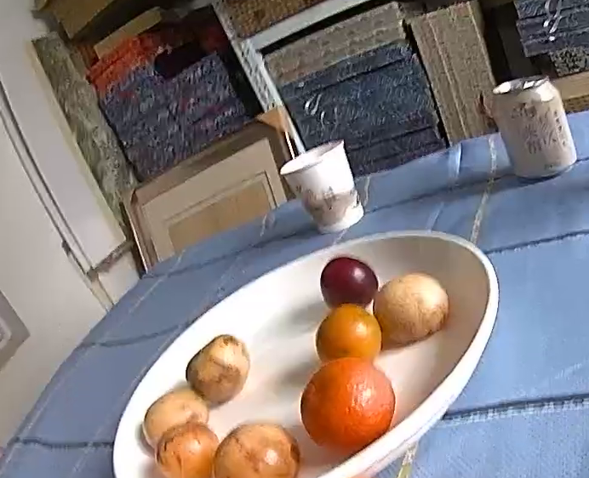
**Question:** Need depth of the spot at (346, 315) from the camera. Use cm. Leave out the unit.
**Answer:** 28.8

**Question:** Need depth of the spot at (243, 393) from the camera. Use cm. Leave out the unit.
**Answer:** 34.0

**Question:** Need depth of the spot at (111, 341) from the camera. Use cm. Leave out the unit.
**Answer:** 62.2

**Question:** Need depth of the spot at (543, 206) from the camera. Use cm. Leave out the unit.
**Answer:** 39.7

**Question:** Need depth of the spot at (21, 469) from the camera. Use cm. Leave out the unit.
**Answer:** 44.9

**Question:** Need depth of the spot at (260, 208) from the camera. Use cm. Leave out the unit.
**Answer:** 150.6

